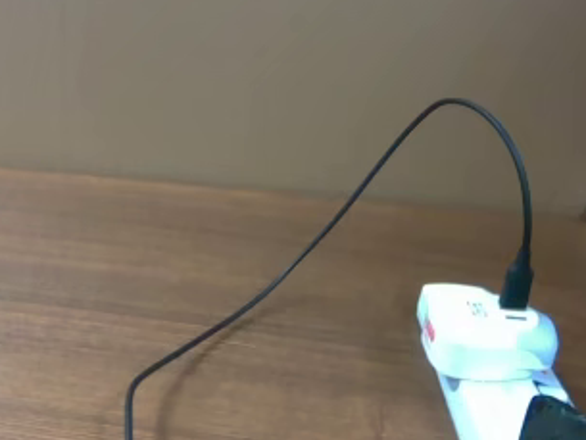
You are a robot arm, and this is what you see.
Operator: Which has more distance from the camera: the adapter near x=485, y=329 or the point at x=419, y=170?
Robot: The point at x=419, y=170, I'd say.
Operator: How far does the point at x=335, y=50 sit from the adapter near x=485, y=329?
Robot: Somewhere around 31.0cm.
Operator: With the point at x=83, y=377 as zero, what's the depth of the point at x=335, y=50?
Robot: Something like 21.0cm.
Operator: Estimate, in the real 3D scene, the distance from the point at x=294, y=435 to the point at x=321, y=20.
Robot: About 36.6cm.
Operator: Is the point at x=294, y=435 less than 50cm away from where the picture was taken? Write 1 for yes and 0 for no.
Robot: 1
